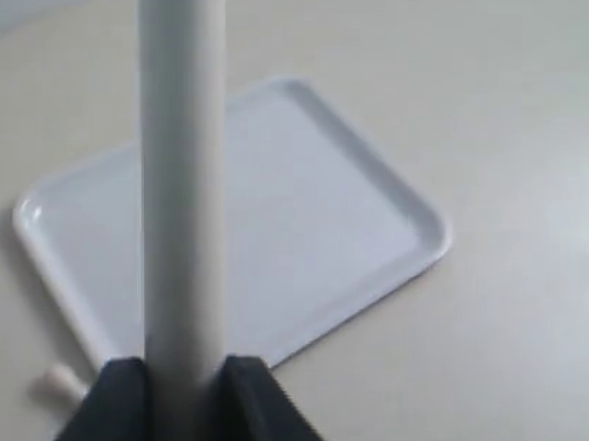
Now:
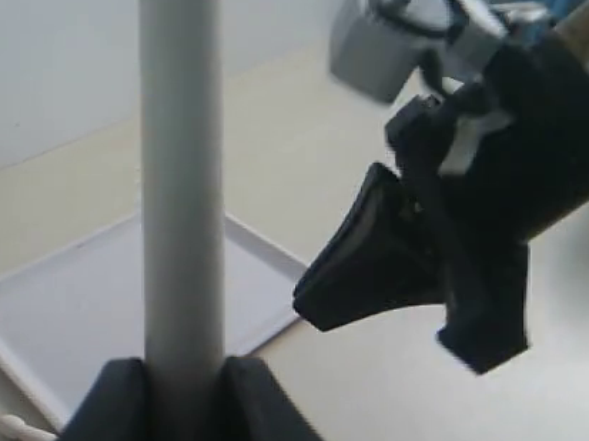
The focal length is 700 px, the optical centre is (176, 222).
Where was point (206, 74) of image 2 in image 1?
moved
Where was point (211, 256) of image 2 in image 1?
moved
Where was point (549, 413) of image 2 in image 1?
out of view
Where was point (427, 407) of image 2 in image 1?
[549, 427]
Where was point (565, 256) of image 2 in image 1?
out of view
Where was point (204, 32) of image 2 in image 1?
moved
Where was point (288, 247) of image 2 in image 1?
[407, 178]
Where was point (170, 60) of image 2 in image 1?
moved
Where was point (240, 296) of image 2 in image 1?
[341, 239]
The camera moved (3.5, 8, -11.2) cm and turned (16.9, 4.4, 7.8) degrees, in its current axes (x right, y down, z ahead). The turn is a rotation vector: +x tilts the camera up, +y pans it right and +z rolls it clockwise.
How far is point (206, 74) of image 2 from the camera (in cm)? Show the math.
Same point in image 1: it moved, so can't triangulate
Depth ≈ 10.2 cm
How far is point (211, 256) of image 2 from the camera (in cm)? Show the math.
Same point in image 1: it moved, so can't triangulate
Depth ≈ 10.6 cm
